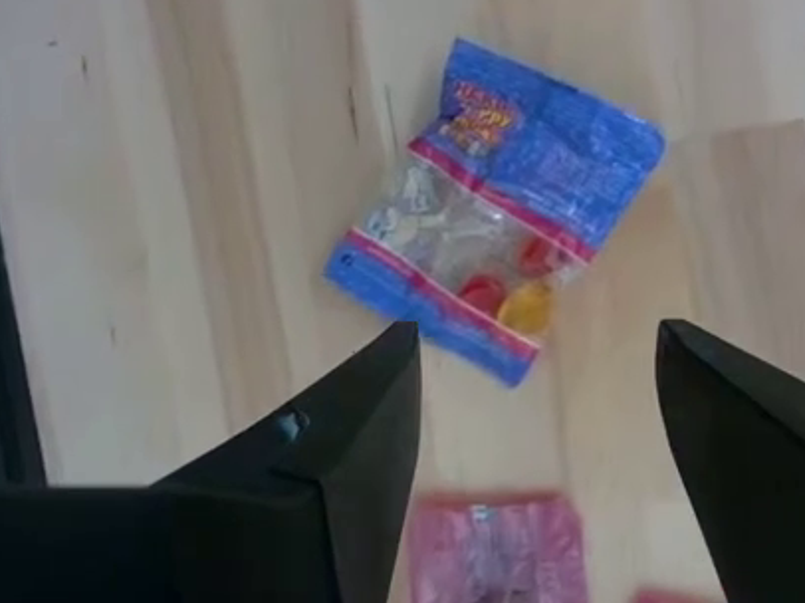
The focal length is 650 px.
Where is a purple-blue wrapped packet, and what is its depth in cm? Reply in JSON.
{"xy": [494, 205], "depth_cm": 20.0}
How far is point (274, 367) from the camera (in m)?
0.22
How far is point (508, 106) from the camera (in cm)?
19.7
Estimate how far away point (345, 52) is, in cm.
21.1
